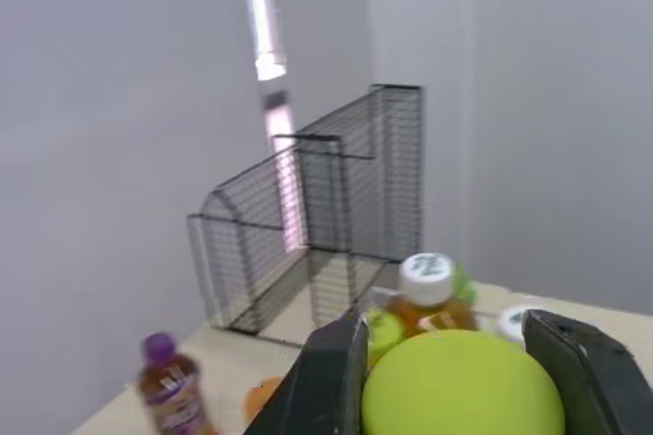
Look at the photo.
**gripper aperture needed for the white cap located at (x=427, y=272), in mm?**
Best guess: 31 mm.

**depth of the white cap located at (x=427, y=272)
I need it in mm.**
Close to 314 mm.

